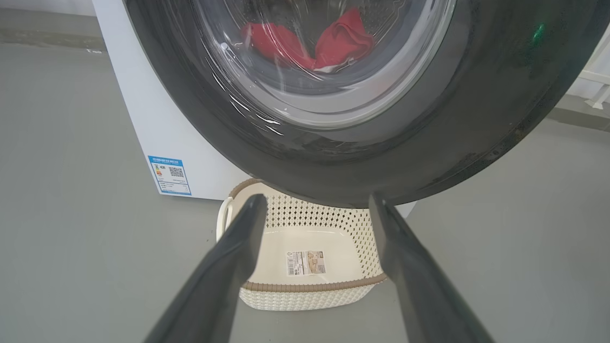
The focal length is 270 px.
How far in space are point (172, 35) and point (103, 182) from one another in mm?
464

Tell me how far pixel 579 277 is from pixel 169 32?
0.943 metres

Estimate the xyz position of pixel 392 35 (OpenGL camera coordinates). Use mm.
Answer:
(131, 202, -380)

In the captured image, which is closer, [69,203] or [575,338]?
[575,338]

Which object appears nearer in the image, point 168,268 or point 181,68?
point 181,68

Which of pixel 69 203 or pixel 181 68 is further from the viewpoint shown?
pixel 69 203

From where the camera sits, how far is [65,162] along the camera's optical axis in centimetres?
66.5

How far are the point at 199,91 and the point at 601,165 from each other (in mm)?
1379

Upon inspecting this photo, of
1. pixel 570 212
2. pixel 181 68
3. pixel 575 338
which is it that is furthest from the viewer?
pixel 570 212

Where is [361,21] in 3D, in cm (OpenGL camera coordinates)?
(9.2, 24.7, -41.8)

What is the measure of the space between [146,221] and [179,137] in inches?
8.53

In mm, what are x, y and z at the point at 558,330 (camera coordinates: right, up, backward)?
(489, -308, -481)

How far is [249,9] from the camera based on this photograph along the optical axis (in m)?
0.406

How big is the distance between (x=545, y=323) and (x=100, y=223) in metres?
0.911

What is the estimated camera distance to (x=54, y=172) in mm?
638

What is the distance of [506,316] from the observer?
496 millimetres

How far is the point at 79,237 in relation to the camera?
20.98 inches

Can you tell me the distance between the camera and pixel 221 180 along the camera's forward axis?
56.5 cm

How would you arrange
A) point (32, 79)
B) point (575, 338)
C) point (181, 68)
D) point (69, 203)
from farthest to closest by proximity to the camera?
point (32, 79), point (69, 203), point (575, 338), point (181, 68)

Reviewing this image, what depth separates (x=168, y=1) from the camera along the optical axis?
1.054 ft

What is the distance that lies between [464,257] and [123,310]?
2.196 feet

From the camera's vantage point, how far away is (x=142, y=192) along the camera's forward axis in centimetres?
62.4

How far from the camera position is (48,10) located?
1047 millimetres
